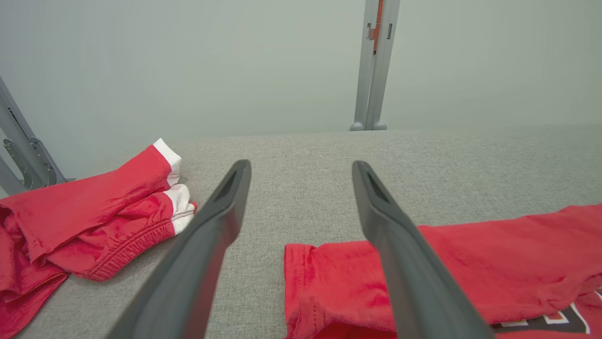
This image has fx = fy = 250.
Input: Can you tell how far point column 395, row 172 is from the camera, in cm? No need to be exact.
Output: around 32 centimetres
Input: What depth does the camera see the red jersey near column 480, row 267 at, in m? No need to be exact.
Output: around 0.20 metres
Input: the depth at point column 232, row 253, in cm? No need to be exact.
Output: around 23 centimetres
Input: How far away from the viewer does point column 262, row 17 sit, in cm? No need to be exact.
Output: around 57 centimetres
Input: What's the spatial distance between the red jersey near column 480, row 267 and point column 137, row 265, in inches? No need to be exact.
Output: around 11 inches
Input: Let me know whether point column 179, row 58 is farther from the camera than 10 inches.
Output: yep
